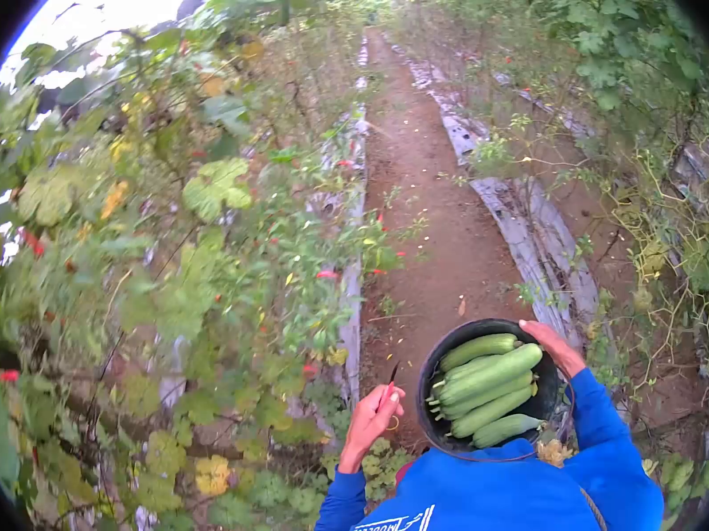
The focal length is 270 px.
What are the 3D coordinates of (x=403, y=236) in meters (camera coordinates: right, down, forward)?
(0.194, -0.115, 1.069)

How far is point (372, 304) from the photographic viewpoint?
1626 millimetres

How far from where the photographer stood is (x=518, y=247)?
1.510 m

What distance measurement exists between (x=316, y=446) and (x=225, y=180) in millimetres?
1197

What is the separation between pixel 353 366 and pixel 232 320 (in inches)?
40.32

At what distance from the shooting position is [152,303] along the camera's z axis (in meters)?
0.433

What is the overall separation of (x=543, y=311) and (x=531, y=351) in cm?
106.6

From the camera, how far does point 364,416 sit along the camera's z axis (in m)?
0.397

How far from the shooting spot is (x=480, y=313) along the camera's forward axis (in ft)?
4.789

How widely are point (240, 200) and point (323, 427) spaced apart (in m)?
1.274

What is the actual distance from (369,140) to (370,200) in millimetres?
1017

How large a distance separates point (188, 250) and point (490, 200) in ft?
6.418

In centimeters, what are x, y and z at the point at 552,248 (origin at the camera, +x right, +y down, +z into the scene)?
(127.8, -12.8, 141.3)

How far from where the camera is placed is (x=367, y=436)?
380mm

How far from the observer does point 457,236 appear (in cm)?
184.8

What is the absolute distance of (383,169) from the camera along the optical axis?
248.4 cm

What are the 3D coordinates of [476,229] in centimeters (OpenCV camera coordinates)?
(86.1, -26.2, 178.0)

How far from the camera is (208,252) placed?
0.484 metres
